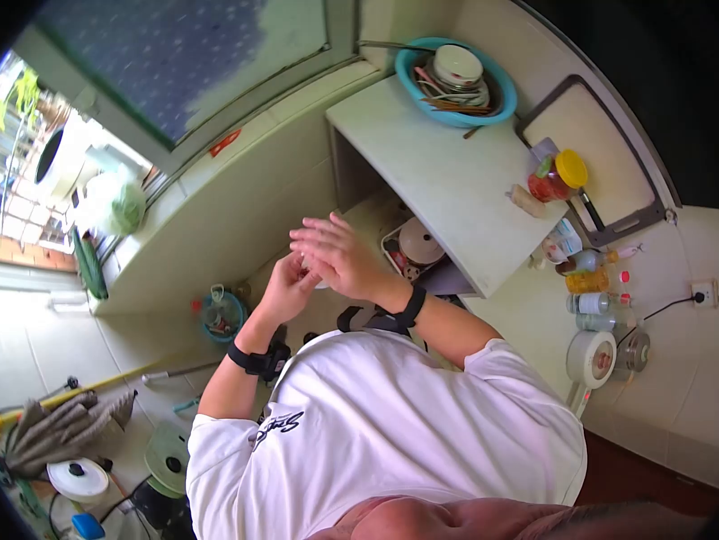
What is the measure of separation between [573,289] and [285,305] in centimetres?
84.5

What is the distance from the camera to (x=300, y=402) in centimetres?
32.5

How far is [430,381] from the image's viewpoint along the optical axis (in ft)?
0.985

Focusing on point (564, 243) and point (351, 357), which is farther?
point (564, 243)

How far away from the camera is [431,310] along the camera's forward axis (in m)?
0.396

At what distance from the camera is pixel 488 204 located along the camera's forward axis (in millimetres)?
582

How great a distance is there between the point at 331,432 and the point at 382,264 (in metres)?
1.129

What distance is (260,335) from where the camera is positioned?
1.222 ft

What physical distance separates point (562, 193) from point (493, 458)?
1.949 feet

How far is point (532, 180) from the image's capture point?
22.42 inches

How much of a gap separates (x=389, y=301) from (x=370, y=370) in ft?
0.355

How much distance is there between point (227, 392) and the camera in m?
0.332

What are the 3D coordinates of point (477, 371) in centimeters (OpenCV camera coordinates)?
(16.0, 13.7, 33.3)

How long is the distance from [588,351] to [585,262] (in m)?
0.272

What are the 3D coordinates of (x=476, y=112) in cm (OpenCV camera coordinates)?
(27.8, -37.9, 54.1)

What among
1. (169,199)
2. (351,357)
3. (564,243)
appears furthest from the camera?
(564,243)

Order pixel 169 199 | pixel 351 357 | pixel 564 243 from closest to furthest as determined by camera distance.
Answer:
pixel 351 357 → pixel 169 199 → pixel 564 243

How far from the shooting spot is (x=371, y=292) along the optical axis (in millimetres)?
393

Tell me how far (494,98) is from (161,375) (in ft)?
4.055

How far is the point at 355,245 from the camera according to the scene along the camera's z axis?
1.290 ft

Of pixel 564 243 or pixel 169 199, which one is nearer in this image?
pixel 169 199

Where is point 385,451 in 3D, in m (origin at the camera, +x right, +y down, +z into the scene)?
(0.024, 0.172, 0.220)
